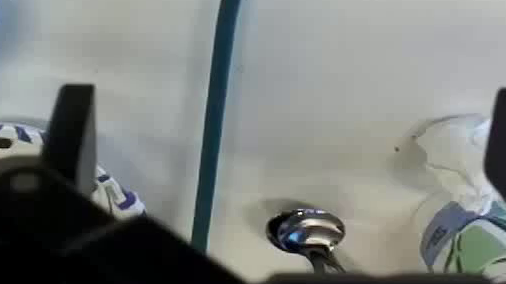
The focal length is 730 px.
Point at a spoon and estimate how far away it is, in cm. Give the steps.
Pixel: (303, 231)
Edges: (271, 241), (341, 240)
Size in the image = sqrt((341 - 271)**2 + (241 - 240)**2) = 70 px
Physical size ~ 3.9 cm
Depth = focal length * physical size / size in the image = 730 * 3.9 / 70 = 40.7 cm
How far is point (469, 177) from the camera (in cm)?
34.1
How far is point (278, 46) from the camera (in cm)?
34.3
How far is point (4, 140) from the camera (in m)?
0.372
